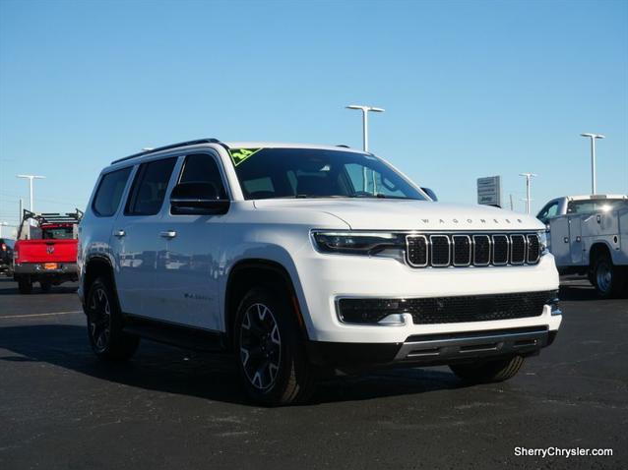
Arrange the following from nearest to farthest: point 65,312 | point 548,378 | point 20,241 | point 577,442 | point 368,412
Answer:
point 577,442
point 368,412
point 548,378
point 65,312
point 20,241

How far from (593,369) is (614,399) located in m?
1.48

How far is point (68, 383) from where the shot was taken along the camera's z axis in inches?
280

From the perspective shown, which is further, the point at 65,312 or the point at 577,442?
the point at 65,312

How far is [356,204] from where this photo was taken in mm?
5871

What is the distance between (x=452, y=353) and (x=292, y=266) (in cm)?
115

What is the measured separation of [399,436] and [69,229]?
787 inches

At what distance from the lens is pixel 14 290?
25.2 m

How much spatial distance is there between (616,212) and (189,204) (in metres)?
11.7

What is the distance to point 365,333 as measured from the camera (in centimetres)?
523

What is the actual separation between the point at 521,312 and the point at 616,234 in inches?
443

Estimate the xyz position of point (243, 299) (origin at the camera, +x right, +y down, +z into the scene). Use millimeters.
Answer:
(-495, 453, 5996)

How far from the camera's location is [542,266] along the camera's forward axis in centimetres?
600

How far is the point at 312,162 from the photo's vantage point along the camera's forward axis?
23.1 ft

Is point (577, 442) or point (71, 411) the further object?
point (71, 411)

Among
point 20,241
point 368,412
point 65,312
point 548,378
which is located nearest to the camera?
point 368,412

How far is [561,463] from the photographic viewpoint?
4.36 metres

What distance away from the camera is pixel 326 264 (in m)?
5.29

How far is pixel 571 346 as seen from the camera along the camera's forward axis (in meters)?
9.04

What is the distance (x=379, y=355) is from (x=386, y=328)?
0.18 meters

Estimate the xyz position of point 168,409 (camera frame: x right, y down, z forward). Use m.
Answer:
(-1.01, 1.21, 5.92)

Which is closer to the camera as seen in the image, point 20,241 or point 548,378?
point 548,378

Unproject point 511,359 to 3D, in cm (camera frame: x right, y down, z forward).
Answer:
(151, 95, 651)
